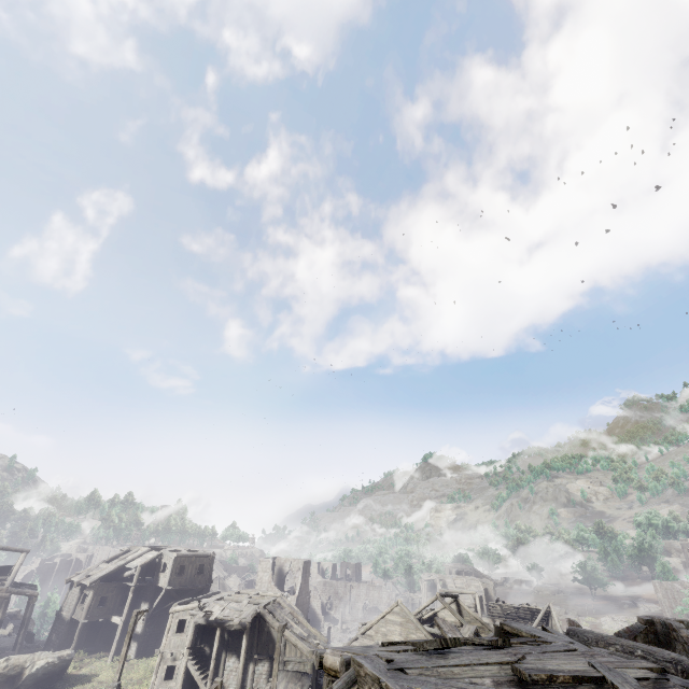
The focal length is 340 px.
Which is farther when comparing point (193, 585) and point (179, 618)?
point (193, 585)

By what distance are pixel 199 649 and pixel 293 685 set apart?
8626mm

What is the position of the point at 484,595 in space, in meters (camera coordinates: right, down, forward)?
(23.54, 42.12, 57.72)

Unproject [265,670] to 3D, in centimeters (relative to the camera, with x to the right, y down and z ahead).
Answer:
(-640, 2634, 2786)

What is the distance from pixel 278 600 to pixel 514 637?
33.4 meters

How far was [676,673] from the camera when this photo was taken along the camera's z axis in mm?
6879

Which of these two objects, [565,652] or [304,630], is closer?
[565,652]

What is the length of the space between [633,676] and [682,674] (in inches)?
122

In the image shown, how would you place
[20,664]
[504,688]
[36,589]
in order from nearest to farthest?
[504,688]
[20,664]
[36,589]

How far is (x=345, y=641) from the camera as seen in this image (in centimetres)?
6112

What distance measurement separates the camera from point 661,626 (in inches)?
929

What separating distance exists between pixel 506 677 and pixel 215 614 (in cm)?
3123

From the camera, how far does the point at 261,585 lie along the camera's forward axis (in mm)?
47375

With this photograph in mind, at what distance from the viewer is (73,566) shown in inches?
3132

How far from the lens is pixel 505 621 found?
8.59 m

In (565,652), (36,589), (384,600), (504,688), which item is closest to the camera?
(504,688)

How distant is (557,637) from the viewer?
24.4 feet

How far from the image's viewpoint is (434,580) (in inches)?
2549

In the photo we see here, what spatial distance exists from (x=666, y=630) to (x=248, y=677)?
30.7 meters

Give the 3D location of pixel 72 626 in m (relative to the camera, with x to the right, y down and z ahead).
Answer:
(-26.63, 27.58, 33.75)

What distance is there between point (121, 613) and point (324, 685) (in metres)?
41.5

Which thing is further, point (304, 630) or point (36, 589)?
point (36, 589)

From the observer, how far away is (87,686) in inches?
1070
